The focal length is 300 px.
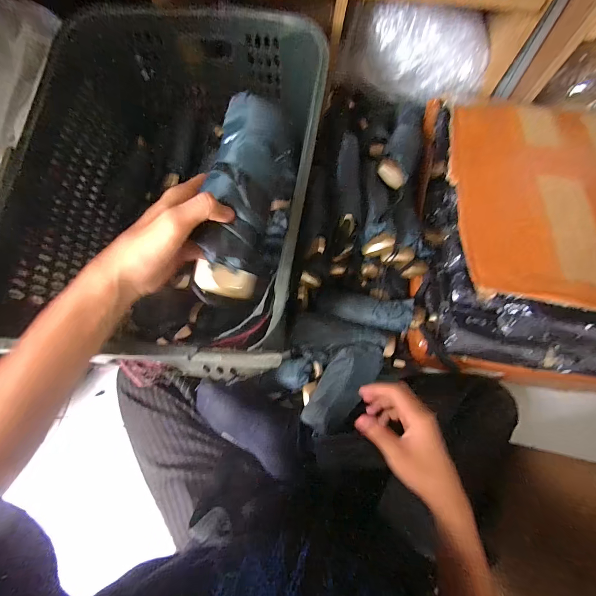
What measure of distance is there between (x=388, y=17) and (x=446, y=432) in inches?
31.28

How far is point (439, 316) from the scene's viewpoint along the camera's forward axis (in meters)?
0.47

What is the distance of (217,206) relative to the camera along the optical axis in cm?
24.5

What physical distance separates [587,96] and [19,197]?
1200mm

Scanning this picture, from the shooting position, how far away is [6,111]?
49.4 cm

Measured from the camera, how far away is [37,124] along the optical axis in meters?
0.43

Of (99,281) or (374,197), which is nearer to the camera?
(99,281)

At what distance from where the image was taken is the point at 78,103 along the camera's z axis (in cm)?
49.6

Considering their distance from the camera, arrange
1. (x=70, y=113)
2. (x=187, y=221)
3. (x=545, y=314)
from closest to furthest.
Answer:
(x=187, y=221) → (x=545, y=314) → (x=70, y=113)

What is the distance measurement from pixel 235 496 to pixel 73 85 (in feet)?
2.33

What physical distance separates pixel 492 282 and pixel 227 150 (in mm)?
322

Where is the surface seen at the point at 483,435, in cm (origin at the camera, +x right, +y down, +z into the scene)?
(31.0, 23.0, 50.0)

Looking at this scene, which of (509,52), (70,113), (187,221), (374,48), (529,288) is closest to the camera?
(187,221)

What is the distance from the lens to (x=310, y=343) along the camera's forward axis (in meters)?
0.52

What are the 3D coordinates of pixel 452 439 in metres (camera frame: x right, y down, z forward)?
(0.261, 0.239, 0.506)

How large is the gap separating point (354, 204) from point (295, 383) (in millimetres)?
326

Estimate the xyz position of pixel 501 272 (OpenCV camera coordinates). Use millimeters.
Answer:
(244, -31, 359)

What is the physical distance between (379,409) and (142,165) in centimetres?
65.4

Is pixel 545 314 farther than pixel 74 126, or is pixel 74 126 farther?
pixel 74 126

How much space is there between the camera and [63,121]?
476 millimetres

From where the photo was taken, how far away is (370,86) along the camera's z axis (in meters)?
0.69

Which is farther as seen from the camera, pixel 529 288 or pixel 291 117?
pixel 291 117

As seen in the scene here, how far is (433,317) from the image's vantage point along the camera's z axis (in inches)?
18.72
